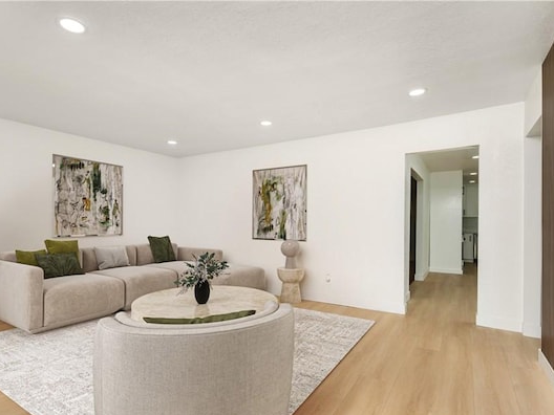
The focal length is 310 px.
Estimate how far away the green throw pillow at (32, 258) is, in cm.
363.9
